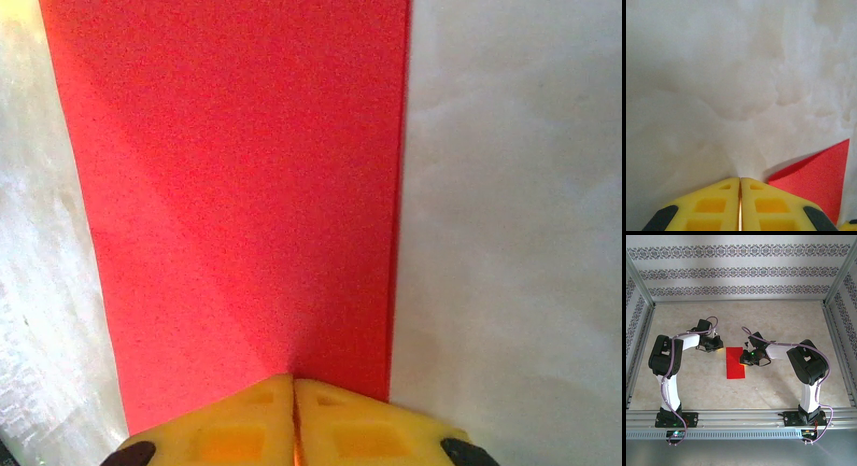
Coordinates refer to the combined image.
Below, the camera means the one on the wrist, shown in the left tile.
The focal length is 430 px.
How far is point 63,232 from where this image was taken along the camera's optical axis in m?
0.142

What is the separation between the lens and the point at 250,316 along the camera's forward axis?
89 mm

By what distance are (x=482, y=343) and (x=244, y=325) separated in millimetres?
50

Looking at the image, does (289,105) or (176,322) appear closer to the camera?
(289,105)

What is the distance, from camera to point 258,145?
72 millimetres

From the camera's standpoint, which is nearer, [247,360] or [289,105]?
[289,105]

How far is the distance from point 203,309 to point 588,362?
0.076 metres

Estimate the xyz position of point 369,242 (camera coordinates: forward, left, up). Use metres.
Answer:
(0.065, -0.009, -0.001)

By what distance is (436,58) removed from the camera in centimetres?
5.2

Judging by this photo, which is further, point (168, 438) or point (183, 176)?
point (183, 176)

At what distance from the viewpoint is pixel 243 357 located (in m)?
0.096

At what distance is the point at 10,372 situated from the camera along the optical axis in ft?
0.894

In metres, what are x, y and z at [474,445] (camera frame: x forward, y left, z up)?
(0.062, -0.024, -0.032)

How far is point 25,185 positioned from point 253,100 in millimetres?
126

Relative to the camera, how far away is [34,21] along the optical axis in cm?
10.9

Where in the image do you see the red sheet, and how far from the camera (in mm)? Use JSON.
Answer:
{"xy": [231, 169], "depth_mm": 78}

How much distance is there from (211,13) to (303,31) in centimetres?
1.9

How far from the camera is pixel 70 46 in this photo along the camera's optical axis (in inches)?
3.96
